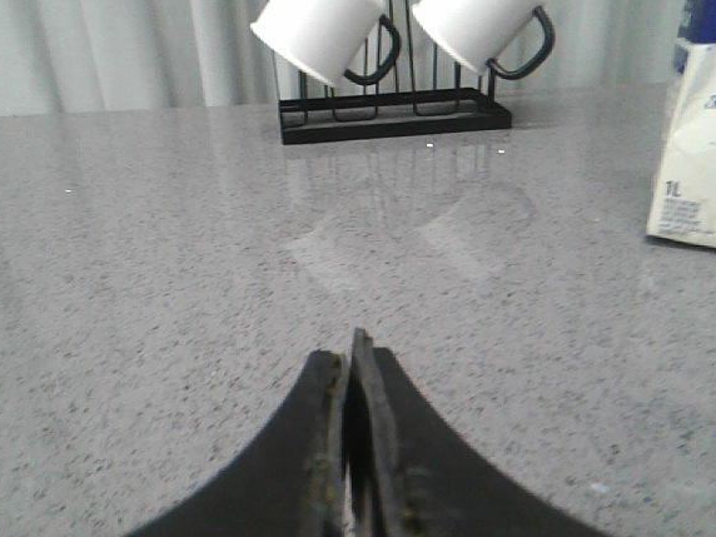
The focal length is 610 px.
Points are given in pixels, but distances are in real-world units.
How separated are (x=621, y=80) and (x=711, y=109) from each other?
52.4cm

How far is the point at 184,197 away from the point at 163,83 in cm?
33.2

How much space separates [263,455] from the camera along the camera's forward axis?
7.9 cm

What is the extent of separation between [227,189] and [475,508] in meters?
0.44

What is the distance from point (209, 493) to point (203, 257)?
320 millimetres

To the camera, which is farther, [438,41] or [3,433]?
[438,41]

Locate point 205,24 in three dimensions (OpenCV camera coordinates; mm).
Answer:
(-176, -282, 701)

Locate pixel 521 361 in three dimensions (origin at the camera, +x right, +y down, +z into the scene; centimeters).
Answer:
(7.2, 4.1, 27.3)

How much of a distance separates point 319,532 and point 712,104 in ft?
1.12

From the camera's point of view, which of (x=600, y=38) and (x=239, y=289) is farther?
(x=600, y=38)

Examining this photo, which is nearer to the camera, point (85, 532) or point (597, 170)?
point (85, 532)

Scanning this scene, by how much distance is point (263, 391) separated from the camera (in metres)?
0.26

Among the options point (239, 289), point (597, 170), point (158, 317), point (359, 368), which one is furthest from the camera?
point (597, 170)

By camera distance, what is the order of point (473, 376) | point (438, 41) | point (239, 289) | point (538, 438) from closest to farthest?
point (538, 438) → point (473, 376) → point (239, 289) → point (438, 41)

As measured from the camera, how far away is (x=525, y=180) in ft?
1.55

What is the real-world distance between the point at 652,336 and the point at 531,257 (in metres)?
0.09

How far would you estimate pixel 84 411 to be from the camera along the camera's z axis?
254 mm

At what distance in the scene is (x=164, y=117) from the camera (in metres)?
0.70

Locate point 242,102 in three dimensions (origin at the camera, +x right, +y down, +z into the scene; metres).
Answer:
(-0.144, -0.207, 0.755)

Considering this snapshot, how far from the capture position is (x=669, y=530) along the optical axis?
0.20 metres

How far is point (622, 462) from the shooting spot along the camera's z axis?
220mm

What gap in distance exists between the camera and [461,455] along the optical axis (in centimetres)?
8.0

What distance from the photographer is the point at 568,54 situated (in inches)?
30.14
